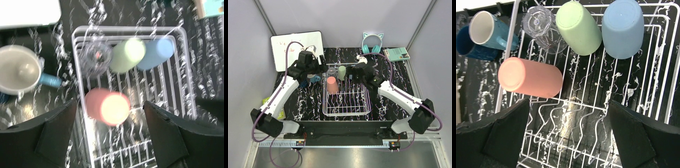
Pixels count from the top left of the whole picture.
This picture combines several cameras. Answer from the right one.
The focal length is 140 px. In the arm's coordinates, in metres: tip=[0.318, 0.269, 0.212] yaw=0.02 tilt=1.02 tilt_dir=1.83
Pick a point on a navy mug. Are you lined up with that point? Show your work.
Navy mug: pixel (466, 46)
Where the gripper would land, going straight down: (598, 101)
Offset right in the picture ≈ -0.383 m
Offset up in the picture ≈ 0.173 m
Picture right, in the arm's axes = (cos(yaw), sin(yaw)) = (cos(0.02), sin(0.02)) = (1.000, 0.020)
Picture up, in the arm's axes = (-sin(yaw), cos(yaw)) = (-0.020, 1.000)
Move = offset right × picture right + offset up × picture up = -0.383 × (1.000, 0.020) + 0.173 × (-0.020, 1.000) = (-0.386, 0.165) m
Target = tip + move = (0.318, 0.269) + (-0.386, 0.165) = (-0.068, 0.434) m
Distance to move = √((-0.386)² + 0.165²) = 0.420 m
Lined up (within 0.02 m)? 0.420 ≥ 0.02, so no
